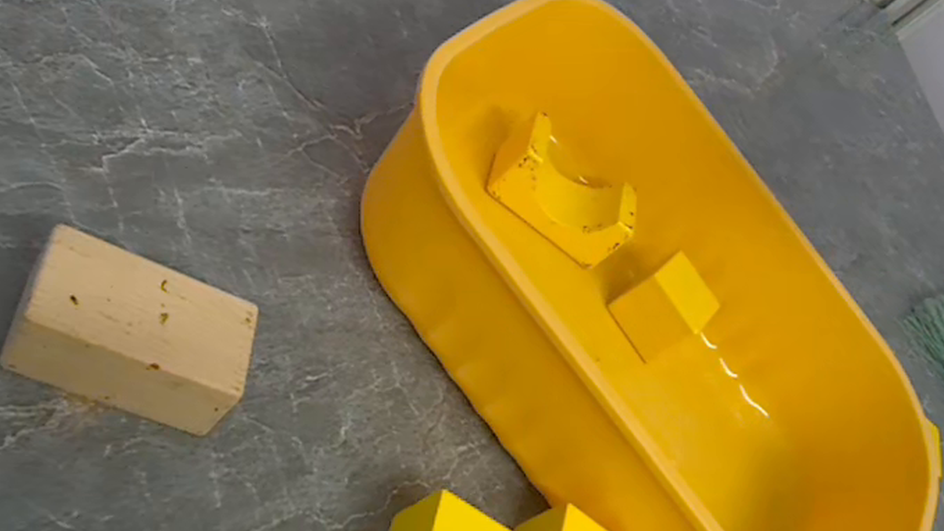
teleop here, will the plain tan block located at <131, 335> fit between the pads at 0.6 inches open? Write 1 for yes and 0 for no.
0
Seen from the camera, which is farther off, the yellow-orange tub or the plain tan block located at <131, 335>?
the yellow-orange tub
Distance between the plain tan block located at <131, 335> and the yellow-orange tub located at <752, 452> please
Answer in inches. Round it. Don't use digits.
eleven inches
